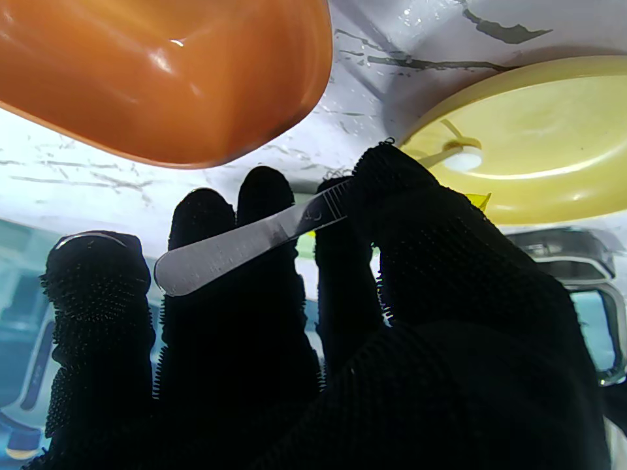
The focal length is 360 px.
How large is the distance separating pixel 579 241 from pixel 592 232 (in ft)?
0.035

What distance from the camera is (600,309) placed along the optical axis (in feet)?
0.807

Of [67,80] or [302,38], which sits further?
[67,80]

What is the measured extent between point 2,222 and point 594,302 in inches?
27.84

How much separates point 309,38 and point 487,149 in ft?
0.346

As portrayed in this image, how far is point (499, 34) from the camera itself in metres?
0.104

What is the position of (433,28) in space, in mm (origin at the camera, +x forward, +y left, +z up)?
(105, -34, 59)

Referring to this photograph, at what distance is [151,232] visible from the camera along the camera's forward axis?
0.344 m

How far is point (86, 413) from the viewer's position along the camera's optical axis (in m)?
0.081

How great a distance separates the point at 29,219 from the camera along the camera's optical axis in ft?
1.195

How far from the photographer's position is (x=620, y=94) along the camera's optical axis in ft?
0.380

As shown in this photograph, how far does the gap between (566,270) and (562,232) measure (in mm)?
42

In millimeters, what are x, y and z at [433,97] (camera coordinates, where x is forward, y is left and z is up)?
(130, -42, 49)

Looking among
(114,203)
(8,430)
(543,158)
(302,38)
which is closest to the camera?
(302,38)

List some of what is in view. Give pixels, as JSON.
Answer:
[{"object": "tweezers", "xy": [248, 243]}]

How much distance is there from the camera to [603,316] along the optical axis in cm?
24.4

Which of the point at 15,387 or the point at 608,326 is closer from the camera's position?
the point at 608,326

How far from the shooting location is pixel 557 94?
4.69 inches
